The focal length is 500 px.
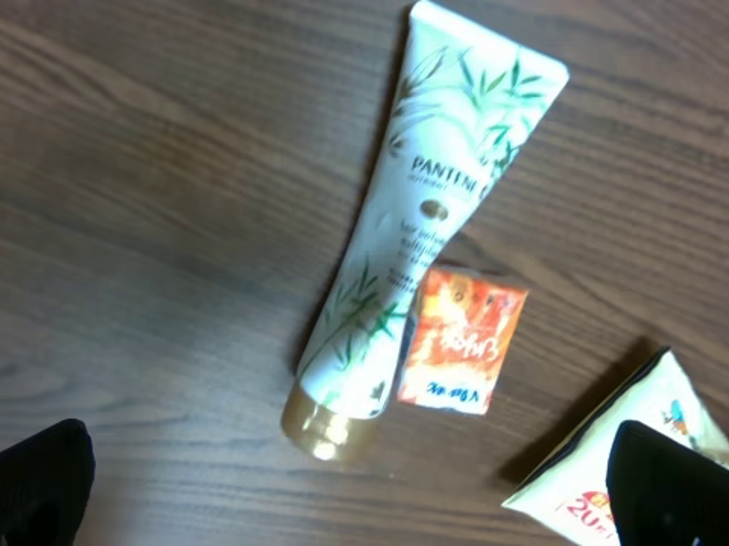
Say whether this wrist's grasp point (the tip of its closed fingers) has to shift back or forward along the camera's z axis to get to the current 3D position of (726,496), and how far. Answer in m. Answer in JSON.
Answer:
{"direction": "back", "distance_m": 0.027}

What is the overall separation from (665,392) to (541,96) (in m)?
0.185

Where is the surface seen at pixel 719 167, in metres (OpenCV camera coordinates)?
(0.194, -0.058, 0.277)

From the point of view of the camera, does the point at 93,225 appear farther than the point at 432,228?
Yes

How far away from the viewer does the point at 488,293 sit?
0.820ft

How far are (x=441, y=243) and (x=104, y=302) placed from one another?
174 mm

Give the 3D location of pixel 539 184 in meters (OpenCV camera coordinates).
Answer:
(0.092, -0.047, 0.264)

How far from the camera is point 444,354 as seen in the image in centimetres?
25.4

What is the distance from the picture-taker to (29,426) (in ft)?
0.869

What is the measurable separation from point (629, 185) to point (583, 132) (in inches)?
1.63

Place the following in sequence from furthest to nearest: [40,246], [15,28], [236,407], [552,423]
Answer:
[552,423], [236,407], [40,246], [15,28]

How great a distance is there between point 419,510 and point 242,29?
11.80 inches

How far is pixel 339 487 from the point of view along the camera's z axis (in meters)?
0.308

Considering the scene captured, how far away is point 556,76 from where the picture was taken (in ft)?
0.742

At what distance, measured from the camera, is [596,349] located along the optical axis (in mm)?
303

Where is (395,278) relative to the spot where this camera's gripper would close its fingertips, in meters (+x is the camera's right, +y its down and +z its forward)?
(0.019, -0.032, 0.120)

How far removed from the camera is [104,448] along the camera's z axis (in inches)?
10.85

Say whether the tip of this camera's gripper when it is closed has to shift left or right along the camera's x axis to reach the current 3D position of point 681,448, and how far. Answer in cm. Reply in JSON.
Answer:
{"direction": "right", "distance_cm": 5.9}

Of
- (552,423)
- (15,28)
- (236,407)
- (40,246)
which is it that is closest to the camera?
(15,28)

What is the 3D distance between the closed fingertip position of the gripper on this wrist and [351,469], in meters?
0.228

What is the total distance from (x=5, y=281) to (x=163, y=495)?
15.3 cm

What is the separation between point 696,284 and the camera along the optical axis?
29.9cm

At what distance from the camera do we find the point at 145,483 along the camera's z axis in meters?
0.287

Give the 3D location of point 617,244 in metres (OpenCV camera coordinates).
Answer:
(0.142, -0.016, 0.283)

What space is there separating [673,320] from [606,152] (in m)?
0.117

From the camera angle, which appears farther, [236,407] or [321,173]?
[236,407]

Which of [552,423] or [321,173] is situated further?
[552,423]
